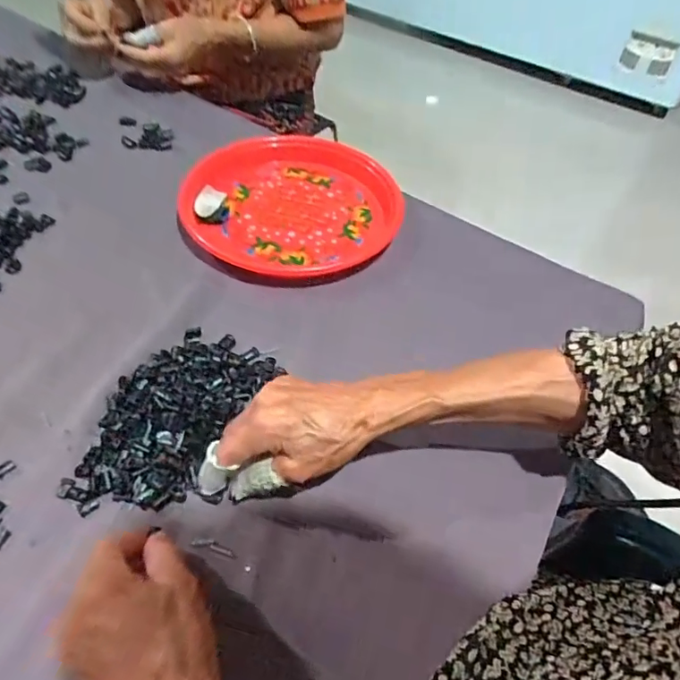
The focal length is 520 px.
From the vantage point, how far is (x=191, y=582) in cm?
28.4

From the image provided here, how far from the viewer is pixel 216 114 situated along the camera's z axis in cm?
70.4

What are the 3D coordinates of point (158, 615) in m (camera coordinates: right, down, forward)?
(-0.091, 0.139, 0.260)

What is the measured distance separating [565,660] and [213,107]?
71.8cm

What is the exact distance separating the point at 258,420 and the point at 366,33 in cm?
214.4

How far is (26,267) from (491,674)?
0.527m

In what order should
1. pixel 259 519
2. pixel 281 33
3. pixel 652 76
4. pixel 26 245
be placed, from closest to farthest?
pixel 259 519 < pixel 26 245 < pixel 281 33 < pixel 652 76

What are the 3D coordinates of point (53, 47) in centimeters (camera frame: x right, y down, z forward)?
(-44.5, -45.4, 80.1)

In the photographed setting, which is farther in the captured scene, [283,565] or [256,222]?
[256,222]

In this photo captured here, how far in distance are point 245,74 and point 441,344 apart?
1.670 ft

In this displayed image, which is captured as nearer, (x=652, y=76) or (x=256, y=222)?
(x=256, y=222)

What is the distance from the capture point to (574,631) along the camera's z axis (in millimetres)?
329

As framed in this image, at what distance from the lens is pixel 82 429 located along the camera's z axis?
400 millimetres

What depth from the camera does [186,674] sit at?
246 millimetres

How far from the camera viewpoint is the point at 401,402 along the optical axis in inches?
13.71

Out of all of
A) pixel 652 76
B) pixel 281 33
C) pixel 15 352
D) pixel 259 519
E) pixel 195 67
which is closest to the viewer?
pixel 259 519

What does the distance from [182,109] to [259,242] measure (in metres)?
0.273

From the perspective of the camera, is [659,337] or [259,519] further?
[259,519]

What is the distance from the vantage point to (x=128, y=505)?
368 millimetres

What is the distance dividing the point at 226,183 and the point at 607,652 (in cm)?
54.8

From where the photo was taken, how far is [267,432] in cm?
33.7

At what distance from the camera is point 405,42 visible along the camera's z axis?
6.837 feet

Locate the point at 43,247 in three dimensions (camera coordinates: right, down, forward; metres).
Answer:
(-0.306, -0.095, 0.532)
